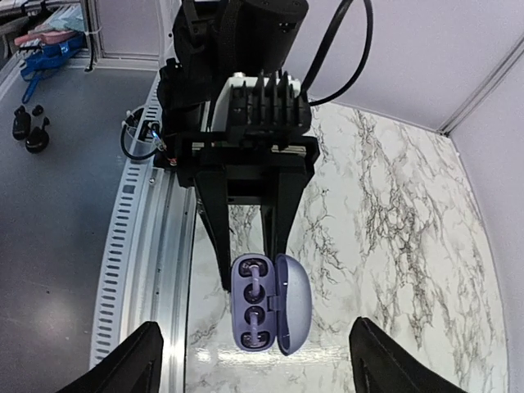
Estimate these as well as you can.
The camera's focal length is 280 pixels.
The gripper should line up with the lid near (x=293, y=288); which way should it move sideways?
[A] left
[B] right

[B] right

the move from the charging case near (x=282, y=306) to the lid near (x=293, y=288) in camera left/right, up/down, forward/back? Use mm.

right: 5 millimeters, up: 12 millimeters, back: 2 millimeters

